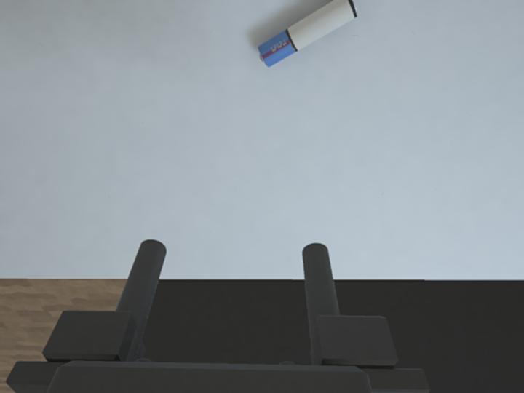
Tool tip moves 12 cm along its heading. Still short of the battery afterwards?
Answer: no
Which is nearer to the fingertips of the gripper, the spot at pixel x=33, y=81 or the spot at pixel x=281, y=173?
Answer: Should be the spot at pixel x=281, y=173.
Along the gripper's forward direction, how far do the fingertips have left to the spot at pixel x=351, y=220?
Answer: 8.1 cm.
From the wrist camera, does the battery show up left or right of the gripper?
Answer: For the battery, it's right.
distance left right from fingers to the spot at pixel x=351, y=220?
Answer: Something like 6.9 cm to the right.
